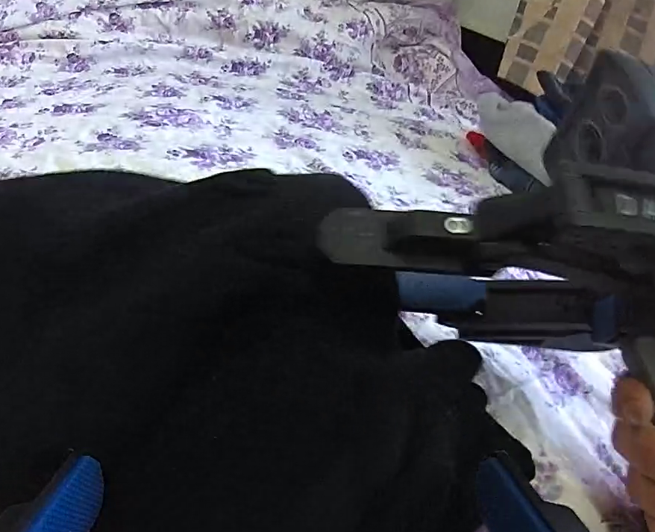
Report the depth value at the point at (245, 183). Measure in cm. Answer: About 16.8 cm
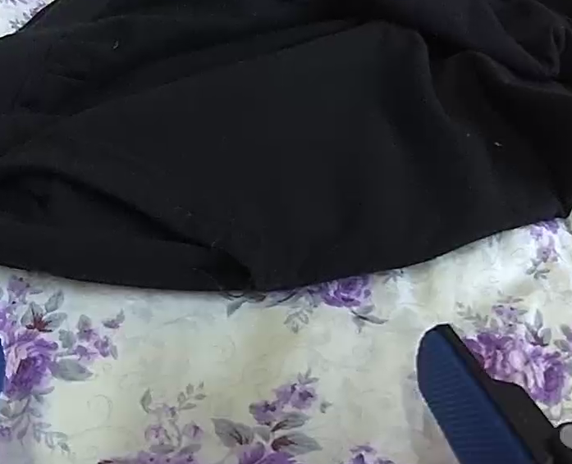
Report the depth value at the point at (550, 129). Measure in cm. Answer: About 20.8 cm
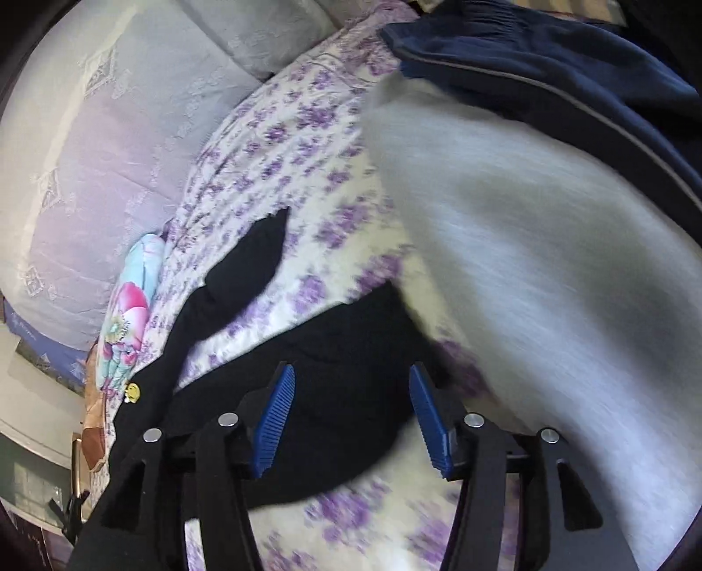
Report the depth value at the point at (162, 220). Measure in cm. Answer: About 72.2 cm
